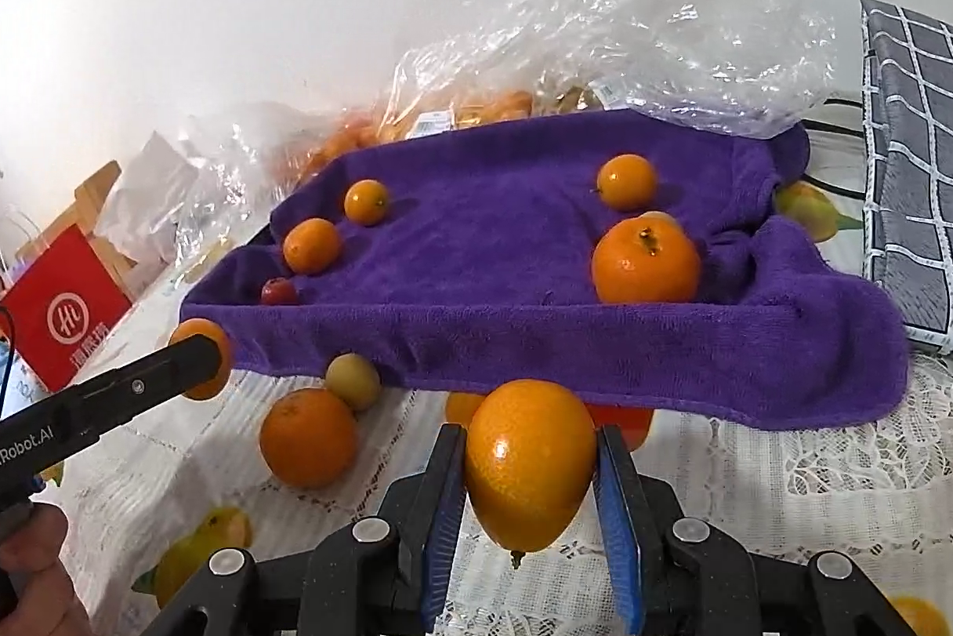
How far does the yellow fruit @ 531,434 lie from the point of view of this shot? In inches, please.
I'd say 4.1in.
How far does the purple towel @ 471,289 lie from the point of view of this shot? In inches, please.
I'd say 9.5in.
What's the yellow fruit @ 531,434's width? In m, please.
About 0.035m, judging by the image.
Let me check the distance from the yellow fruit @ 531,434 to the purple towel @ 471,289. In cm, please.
I get 14.6cm.
